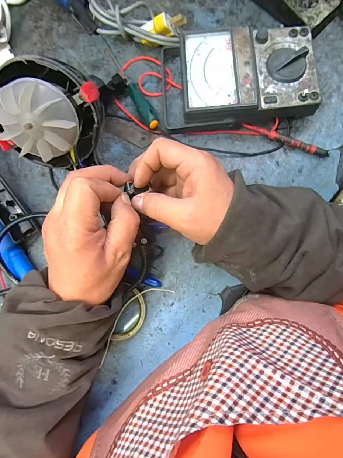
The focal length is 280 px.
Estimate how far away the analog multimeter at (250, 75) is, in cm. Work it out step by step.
Opposite edges: (182, 75), (316, 75)
Physical span across the view ~ 17.3 cm
Span in the image = 316 - 182 = 134 px
Distance = focal length * physical span / span in the image = 280 * 17.3 / 134 = 36.1 cm
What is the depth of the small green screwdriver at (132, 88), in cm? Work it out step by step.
Opposite edges: (103, 36), (149, 129)
Physical span across the view ~ 14.1 cm
Span in the image = sqrt((149 - 103)**2 + (129 - 36)**2) = 104 px
Distance = focal length * physical span / span in the image = 280 * 14.1 / 104 = 38.0 cm
